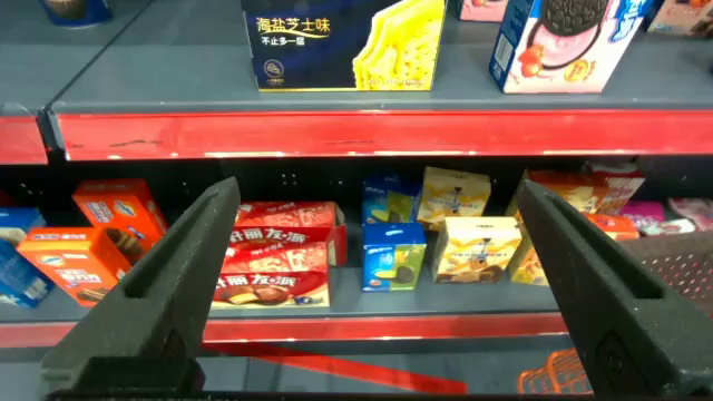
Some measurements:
In this image, the depth of the spot at <497, 51> is roughly 32 cm.
The z-distance from the camera to the spot at <674, 246> is 31 cm.
From the viewpoint of this photo, the spot at <417, 147> is 32 cm away.
Measured from the camera, the closer of the spot at <538, 227> and the spot at <76, 340> is the spot at <76, 340>.
A straight line from the spot at <538, 227> to the spot at <497, 51> would be 26 cm long.
The estimated depth of the spot at <627, 279> from the camera is 8 cm.
Seen from the camera, the spot at <149, 349> lies at a depth of 7 cm.
